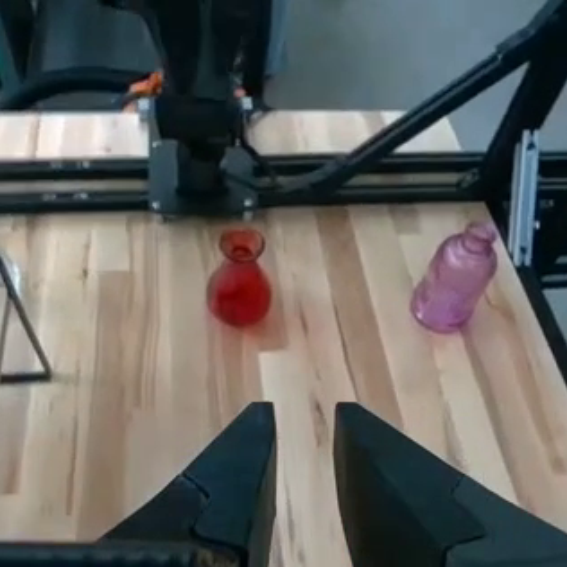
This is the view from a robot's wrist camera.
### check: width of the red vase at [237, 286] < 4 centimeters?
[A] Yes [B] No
B

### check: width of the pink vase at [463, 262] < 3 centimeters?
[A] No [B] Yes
A

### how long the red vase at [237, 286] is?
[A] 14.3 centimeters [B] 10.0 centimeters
B

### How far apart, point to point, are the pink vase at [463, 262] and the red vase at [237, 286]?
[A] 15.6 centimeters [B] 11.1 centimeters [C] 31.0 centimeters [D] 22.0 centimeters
D

